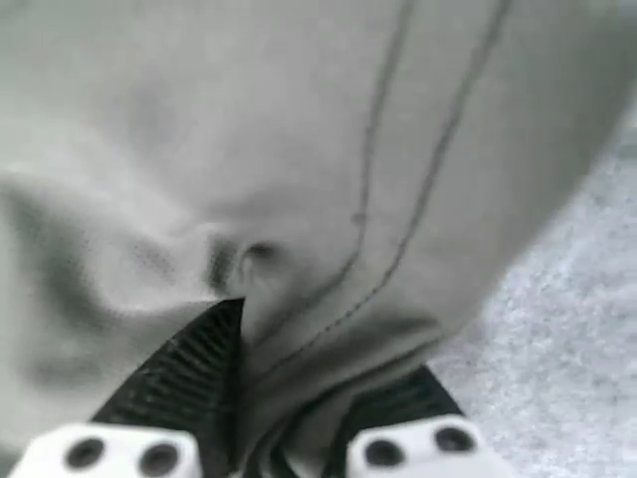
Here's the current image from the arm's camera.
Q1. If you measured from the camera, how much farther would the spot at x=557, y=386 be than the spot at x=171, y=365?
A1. 4.0 cm

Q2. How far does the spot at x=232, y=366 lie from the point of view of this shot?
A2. 10.0 cm

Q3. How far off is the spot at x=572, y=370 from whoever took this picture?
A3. 13.1 cm

